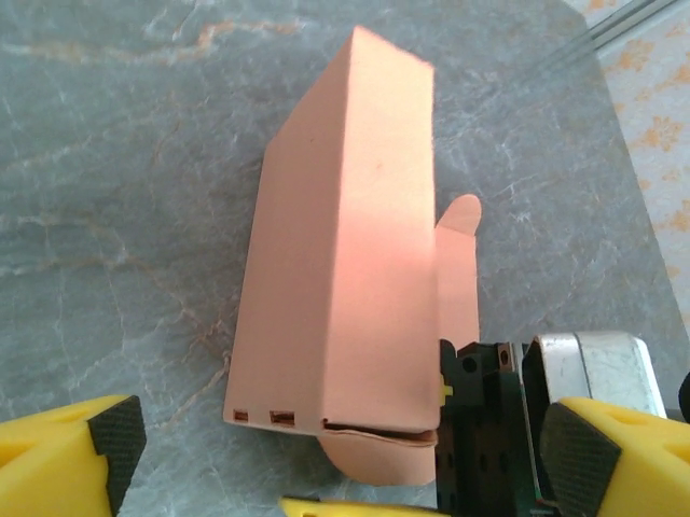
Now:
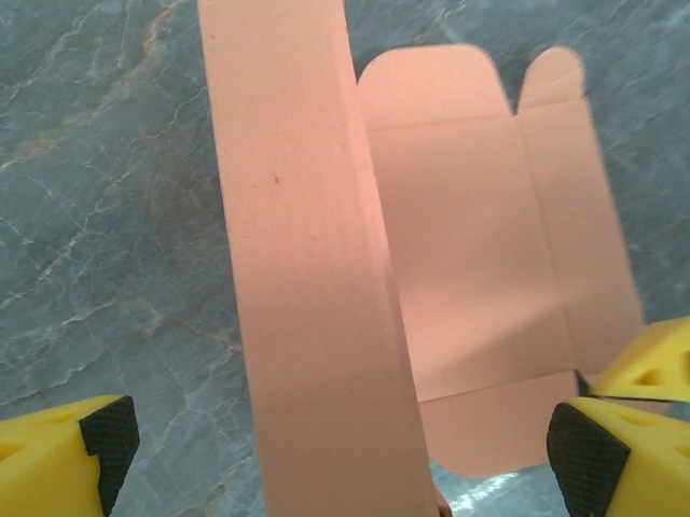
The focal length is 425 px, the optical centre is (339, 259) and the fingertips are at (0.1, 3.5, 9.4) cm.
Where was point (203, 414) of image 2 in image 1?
[134, 364]
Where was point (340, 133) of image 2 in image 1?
[420, 159]
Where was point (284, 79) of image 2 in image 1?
[397, 111]
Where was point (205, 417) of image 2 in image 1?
[135, 368]
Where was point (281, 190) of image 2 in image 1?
[381, 173]
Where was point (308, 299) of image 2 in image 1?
[387, 248]
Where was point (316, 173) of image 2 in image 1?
[403, 174]
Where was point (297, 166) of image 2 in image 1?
[393, 164]
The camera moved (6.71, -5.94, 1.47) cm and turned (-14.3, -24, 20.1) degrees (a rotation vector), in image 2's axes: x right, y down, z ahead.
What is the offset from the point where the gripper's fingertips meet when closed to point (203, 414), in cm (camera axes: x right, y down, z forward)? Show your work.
Same point in image 1: (134, 364)
Lens distortion: small
Corrected for the turn = (134, 364) rotated by (14.3, 24, -20.1) degrees = (351, 279)
Parallax in x = 351 - 203 = 148 px
Pixels from centre = 351 - 339 = 12 px
Depth = (focal length * move right - pixels from centre * move ahead) / parallax = (425 * 6.71 - 12 * 1.47) / 148 = (2851.75 - 17.64) / 148 = 2834.11 / 148 = 19.1 cm
Right of the camera = (x - centre x) * depth / focal length = (203 - 339) * 19.1 / 425 = -6.1 cm
Down from the camera = (y - centre y) * depth / focal length = (414 - 259) * 19.1 / 425 = 7.0 cm
From the fingertips = (right, down, depth) - fingertips = (-6.1, 7.0, 19.1) - (0.1, 3.5, 9.4) = (-6.2, 3.5, 9.7) cm
Between the fingers? no
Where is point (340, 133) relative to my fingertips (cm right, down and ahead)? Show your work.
Same point in image 1: (420, 159)
Lens distortion: small
Corrected for the turn = (420, 159) rotated by (14.3, 24, -20.1) degrees = (576, -60)
Parallax in x = 576 - 340 = 236 px
Pixels from centre = 576 - 339 = 237 px
Depth = (focal length * move right - pixels from centre * move ahead) / parallax = (425 * 6.71 - 237 * 1.47) / 236 = (2851.75 - 348.39) / 236 = 2503.36 / 236 = 10.6 cm
Right of the camera = (x - centre x) * depth / focal length = (340 - 339) * 10.6 / 425 = 0.0 cm
Down from the camera = (y - centre y) * depth / focal length = (133 - 259) * 10.6 / 425 = -3.1 cm
From the fingertips = (right, down, depth) - fingertips = (0.0, -3.1, 10.6) - (0.1, 3.5, 9.4) = (-0.1, -6.6, 1.2) cm
Between the fingers? no
